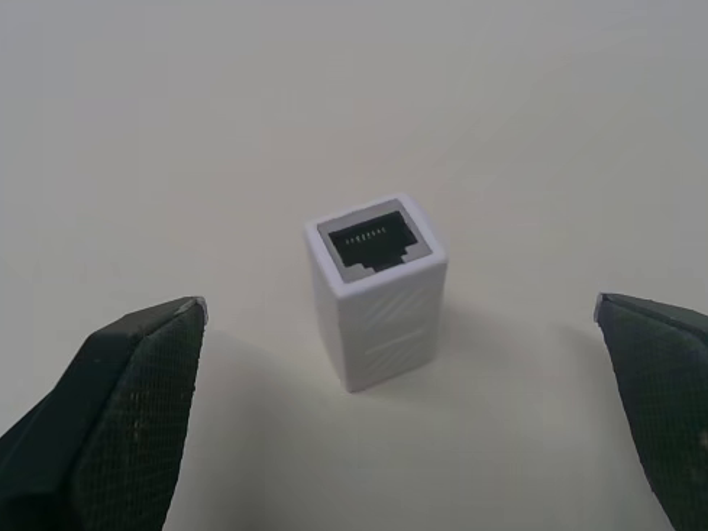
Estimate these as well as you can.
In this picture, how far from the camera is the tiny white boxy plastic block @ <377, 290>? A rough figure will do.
about 9 cm

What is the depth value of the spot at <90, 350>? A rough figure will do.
about 7 cm

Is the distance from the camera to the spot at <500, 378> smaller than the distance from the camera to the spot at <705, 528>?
no

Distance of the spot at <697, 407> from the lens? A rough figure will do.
about 7 cm

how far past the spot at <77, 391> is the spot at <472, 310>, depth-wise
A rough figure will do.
about 6 cm

